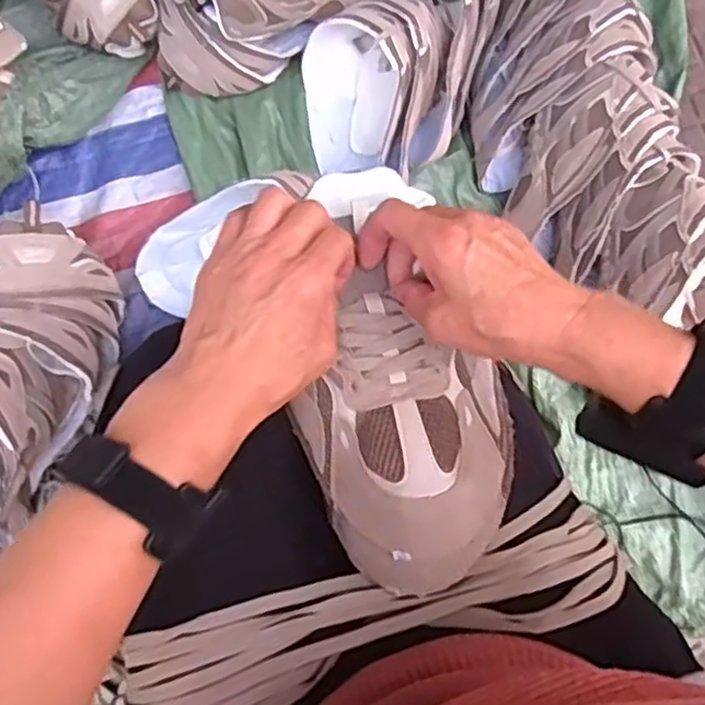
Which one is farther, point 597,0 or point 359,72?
point 359,72

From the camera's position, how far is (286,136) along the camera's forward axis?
0.861 meters

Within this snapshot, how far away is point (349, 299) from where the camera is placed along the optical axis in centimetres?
45.3

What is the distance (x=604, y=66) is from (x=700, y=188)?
167 mm

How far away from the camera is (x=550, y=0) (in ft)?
2.593

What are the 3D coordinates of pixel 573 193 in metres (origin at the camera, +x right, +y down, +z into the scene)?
(0.243, -0.176, 0.780)

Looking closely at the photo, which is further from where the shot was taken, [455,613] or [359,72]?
[359,72]

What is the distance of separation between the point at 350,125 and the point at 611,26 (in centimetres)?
31.1

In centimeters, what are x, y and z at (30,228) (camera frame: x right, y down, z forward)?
(-31.6, -12.3, 69.1)

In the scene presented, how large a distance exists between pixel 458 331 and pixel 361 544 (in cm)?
14.7

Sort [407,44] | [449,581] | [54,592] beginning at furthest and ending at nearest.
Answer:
[407,44]
[449,581]
[54,592]

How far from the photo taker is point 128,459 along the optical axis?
323 millimetres

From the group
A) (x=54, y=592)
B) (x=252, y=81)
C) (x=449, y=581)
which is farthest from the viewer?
(x=252, y=81)

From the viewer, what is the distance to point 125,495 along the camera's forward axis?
0.318 m

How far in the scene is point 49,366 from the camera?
2.224 ft

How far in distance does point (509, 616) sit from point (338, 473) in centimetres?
12.8

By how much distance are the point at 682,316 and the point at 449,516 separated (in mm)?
593

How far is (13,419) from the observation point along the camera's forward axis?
63.6cm

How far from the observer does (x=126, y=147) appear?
87.3 cm

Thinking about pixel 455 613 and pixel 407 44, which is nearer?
pixel 455 613

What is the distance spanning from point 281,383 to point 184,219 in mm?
472

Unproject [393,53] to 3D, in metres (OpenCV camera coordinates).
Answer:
(0.044, -0.319, 0.739)

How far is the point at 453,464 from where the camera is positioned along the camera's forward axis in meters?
0.421
